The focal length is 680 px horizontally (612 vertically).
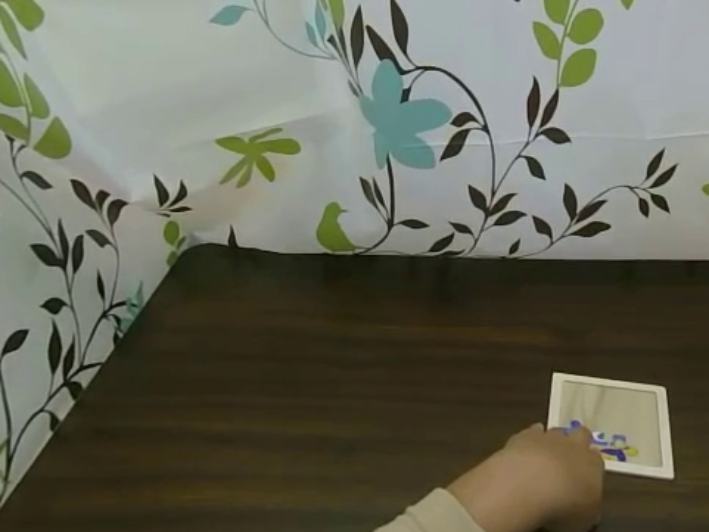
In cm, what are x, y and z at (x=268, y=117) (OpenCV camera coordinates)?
(-8.6, -16.7, 69.3)

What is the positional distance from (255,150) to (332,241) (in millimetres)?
154

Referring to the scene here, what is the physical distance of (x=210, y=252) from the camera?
3.009 feet

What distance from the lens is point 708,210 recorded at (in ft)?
2.266

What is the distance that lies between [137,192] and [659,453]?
534mm

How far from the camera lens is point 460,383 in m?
0.673

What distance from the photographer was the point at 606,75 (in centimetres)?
56.9

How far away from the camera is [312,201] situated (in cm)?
79.6

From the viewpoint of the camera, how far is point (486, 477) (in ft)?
1.445

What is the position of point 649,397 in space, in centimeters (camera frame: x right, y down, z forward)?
(28.2, 14.2, 63.2)

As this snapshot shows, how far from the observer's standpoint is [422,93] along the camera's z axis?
1.938 feet

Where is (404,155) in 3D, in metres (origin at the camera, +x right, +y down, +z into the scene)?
(0.047, -0.118, 0.647)

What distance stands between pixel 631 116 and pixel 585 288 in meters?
0.279

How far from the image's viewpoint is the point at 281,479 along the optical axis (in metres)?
0.605

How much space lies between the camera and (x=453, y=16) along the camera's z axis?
539 millimetres

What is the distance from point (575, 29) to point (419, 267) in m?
0.425

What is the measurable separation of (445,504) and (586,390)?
0.272 metres
